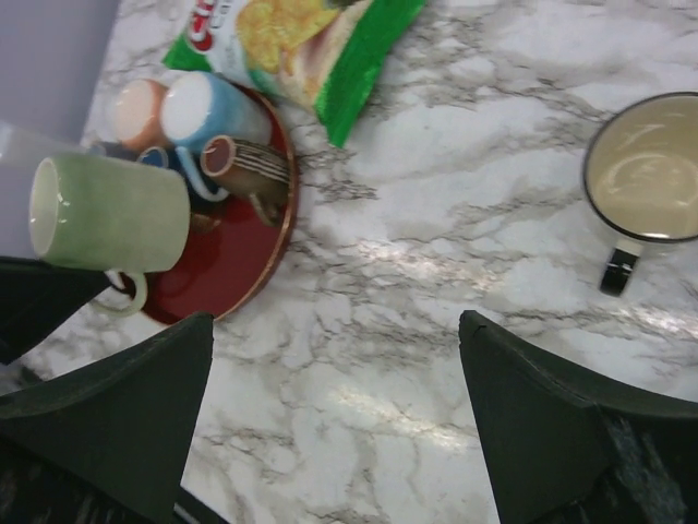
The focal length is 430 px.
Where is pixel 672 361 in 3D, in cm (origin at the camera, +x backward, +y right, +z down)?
(-30.1, 22.8, 6.9)

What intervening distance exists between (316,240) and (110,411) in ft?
1.219

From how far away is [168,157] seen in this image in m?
0.456

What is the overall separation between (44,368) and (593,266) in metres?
0.762

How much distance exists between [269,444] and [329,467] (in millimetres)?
74

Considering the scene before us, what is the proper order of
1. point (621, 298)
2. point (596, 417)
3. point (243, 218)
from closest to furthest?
point (596, 417)
point (621, 298)
point (243, 218)

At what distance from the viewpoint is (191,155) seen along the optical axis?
1.471ft

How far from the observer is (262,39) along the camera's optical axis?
40.7 cm

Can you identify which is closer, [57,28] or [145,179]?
[145,179]

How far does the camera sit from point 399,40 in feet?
1.435

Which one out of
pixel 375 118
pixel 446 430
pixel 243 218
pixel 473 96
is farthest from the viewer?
pixel 243 218

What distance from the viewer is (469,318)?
0.448 ft

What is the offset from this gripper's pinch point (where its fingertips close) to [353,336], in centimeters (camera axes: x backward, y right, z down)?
(-27.0, 0.8, 5.1)

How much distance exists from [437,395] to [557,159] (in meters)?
0.224

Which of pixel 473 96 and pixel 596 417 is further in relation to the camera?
pixel 473 96

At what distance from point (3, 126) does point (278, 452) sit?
469 mm

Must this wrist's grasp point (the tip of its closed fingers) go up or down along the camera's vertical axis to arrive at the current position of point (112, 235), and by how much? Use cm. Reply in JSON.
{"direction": "up", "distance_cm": 4.0}

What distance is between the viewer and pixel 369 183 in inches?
17.03

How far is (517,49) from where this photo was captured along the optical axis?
38.0 centimetres

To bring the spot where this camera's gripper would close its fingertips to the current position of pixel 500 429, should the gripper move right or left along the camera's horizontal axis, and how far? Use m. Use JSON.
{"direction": "right", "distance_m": 0.043}

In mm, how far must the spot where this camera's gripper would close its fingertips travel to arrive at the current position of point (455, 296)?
249

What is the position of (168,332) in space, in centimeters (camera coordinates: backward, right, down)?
(-12.1, -5.2, 1.9)

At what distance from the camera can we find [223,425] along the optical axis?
0.480 m

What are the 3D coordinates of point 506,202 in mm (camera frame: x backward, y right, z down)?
(-368, 133, -53)

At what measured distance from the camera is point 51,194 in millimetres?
284

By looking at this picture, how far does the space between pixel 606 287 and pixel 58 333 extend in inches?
28.75
